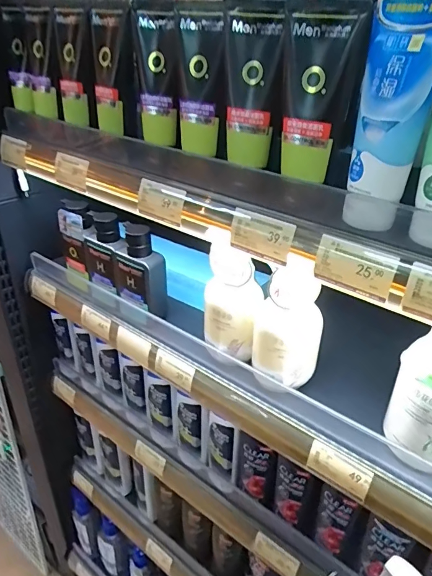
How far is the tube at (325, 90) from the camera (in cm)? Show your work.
Edge pixels: (330, 0), (318, 183)
Actual size: about 15.1 cm
Size in pixels = sqrt((330 - 318)^2 + (183 - 0)^2) = 183 px
Focal length: about 410 px
Depth = focal length * actual size / size in pixels = 410 * 15.1 / 183 = 33.8 cm
